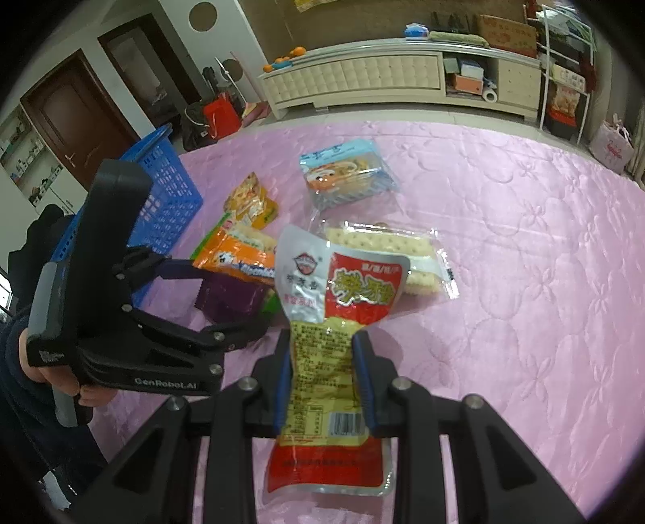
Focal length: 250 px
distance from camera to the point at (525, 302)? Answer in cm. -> Approximately 13.0 cm.
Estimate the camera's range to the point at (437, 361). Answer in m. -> Approximately 0.134 m.
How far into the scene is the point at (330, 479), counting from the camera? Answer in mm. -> Approximately 74 mm.
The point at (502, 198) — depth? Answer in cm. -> Approximately 17.6 cm.
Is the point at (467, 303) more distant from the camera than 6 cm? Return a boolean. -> True
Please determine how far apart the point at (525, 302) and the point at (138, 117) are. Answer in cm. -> Approximately 328.2 cm.
